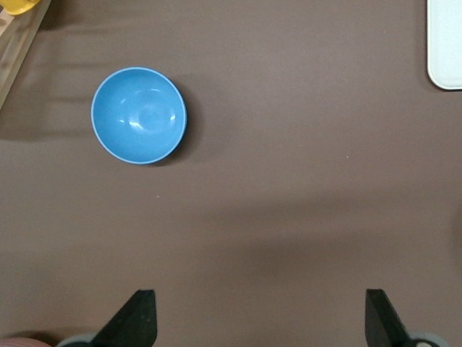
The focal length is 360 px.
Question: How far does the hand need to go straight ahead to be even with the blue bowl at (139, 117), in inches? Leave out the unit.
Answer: 15.0

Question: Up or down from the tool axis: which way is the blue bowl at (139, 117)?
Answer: up

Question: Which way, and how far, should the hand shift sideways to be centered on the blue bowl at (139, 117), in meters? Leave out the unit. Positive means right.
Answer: -0.209

